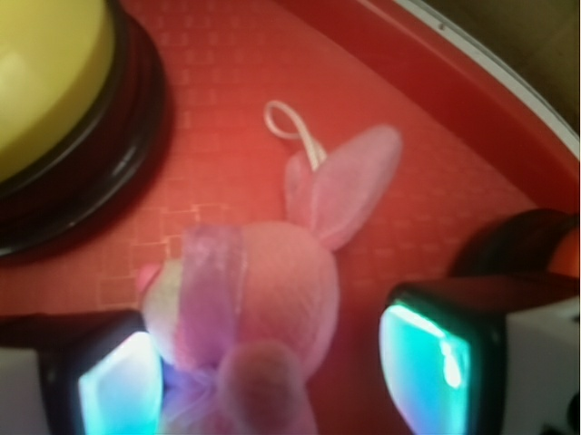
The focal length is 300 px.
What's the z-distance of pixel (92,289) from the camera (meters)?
Approximately 0.073 meters.
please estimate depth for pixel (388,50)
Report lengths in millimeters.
Maybe 100 millimeters.
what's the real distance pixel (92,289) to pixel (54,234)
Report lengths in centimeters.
About 1.6 centimeters, straight-line.
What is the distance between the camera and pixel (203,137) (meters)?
That's 0.089 meters.
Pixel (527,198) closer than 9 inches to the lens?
Yes.
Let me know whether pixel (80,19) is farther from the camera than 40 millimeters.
Yes.
